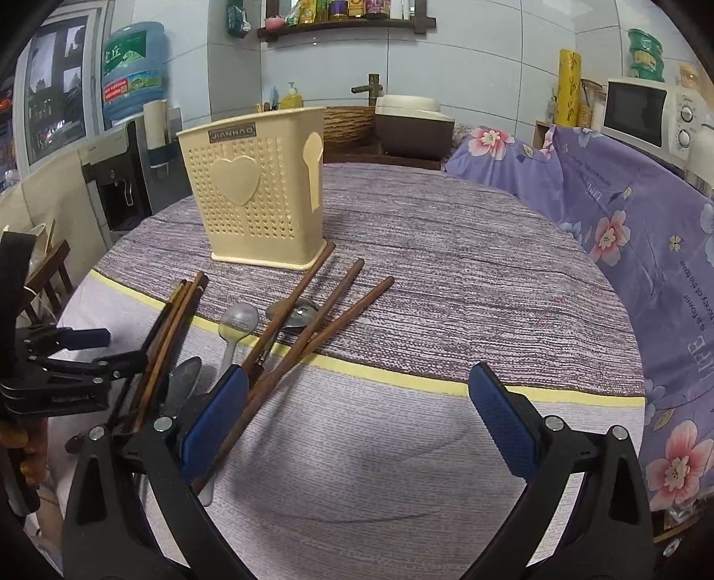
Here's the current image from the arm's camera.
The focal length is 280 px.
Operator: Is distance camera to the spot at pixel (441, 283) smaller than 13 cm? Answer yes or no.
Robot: No
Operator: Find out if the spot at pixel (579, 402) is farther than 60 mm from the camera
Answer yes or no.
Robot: Yes
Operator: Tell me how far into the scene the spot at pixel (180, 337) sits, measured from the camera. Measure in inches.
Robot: 7.8 in
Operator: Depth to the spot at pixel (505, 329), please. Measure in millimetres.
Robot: 204 mm
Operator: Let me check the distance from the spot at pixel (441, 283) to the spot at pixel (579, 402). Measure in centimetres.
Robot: 16.8 cm
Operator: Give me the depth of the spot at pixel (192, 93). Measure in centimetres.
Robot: 68.4 cm
